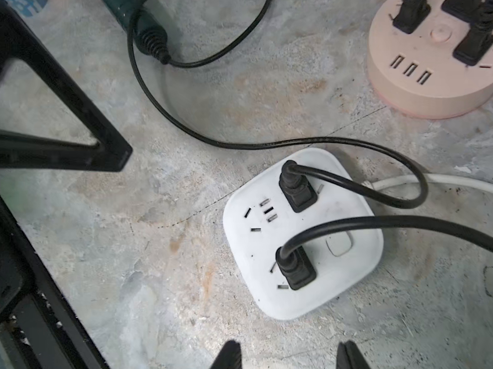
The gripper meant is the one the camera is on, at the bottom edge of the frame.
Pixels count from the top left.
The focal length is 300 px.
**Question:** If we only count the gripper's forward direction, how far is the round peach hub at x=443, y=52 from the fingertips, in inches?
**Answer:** 7.4

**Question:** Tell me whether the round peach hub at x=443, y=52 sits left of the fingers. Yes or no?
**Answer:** no

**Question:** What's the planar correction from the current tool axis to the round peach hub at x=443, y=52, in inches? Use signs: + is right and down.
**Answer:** 4.7, -2.8

